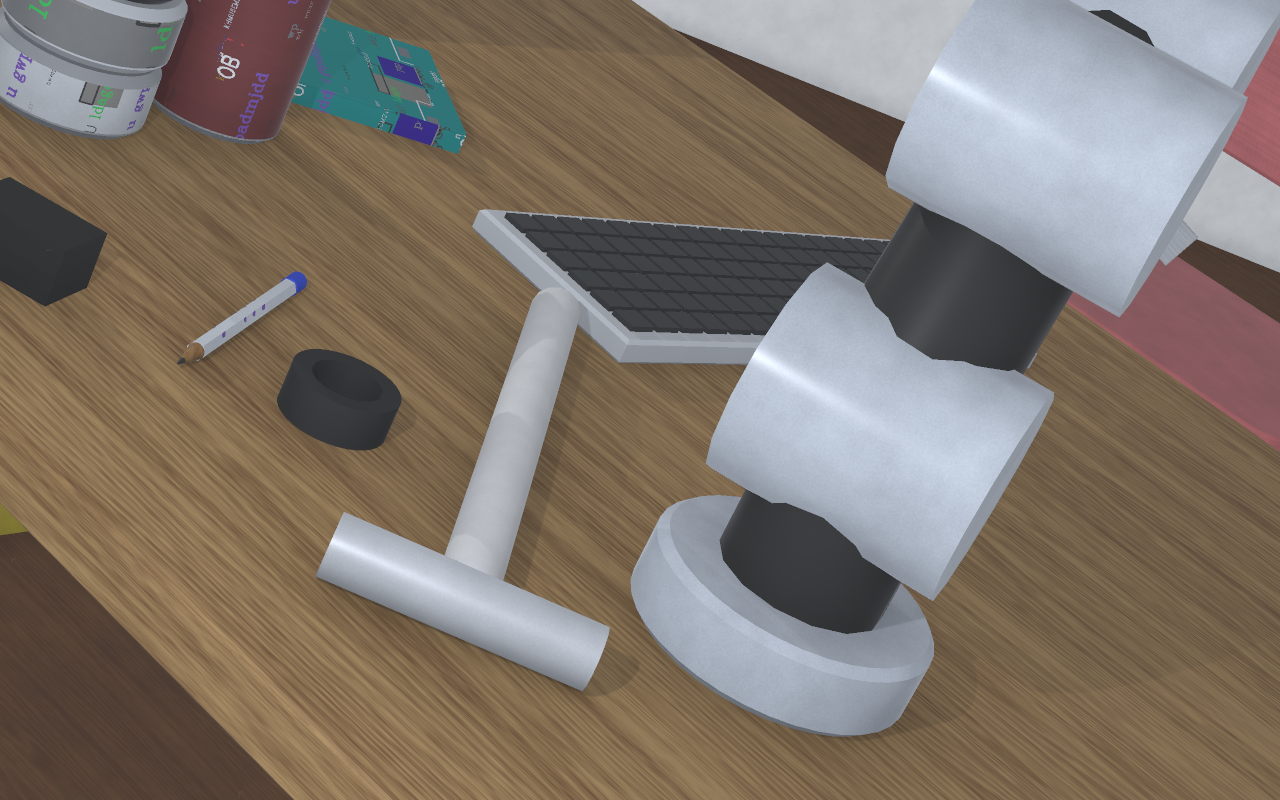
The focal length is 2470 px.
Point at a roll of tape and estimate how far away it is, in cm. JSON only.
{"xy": [339, 399], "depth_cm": 102.9}
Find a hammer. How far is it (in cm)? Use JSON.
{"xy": [486, 528], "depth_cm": 97.1}
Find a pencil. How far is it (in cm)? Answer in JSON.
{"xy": [244, 317], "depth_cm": 108.3}
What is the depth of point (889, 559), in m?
0.973
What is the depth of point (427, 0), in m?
1.630
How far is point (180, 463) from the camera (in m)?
0.966
